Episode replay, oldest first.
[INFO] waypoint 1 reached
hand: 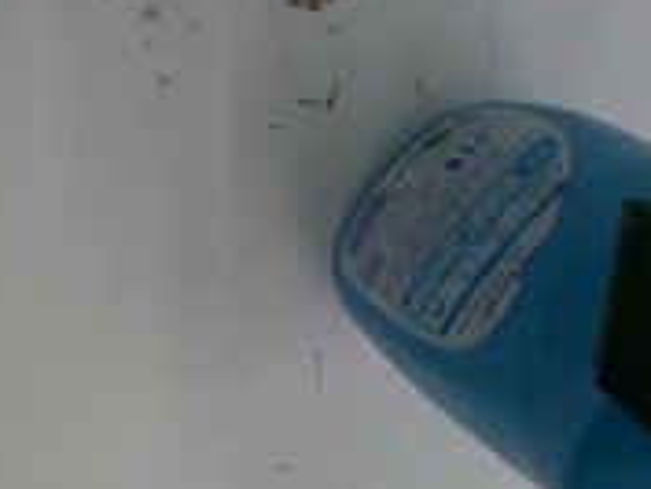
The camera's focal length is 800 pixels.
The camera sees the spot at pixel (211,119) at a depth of 11 inches.
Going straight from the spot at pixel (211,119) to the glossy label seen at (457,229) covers 4 inches.
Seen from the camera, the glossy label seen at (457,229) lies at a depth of 9 inches.
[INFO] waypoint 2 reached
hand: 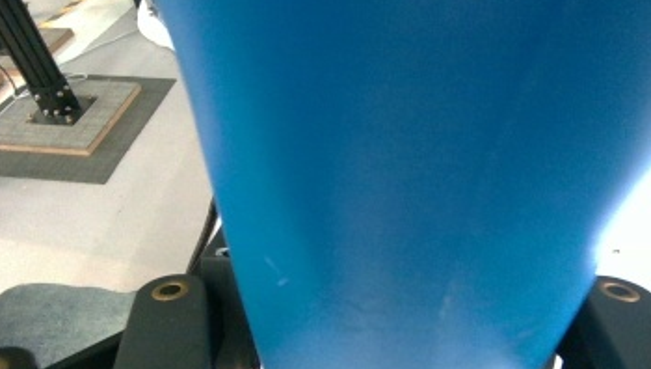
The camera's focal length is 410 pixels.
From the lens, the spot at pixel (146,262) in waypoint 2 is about 40 inches away.
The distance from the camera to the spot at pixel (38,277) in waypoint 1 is 10 inches.
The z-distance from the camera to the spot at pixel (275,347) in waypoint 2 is 3 inches.
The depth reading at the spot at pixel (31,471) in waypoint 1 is 11 inches.
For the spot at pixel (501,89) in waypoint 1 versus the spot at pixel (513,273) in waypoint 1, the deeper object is the spot at pixel (501,89) in waypoint 1.
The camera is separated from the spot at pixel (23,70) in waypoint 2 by 53 inches.
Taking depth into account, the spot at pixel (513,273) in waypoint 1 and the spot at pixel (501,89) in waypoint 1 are 5 inches apart.
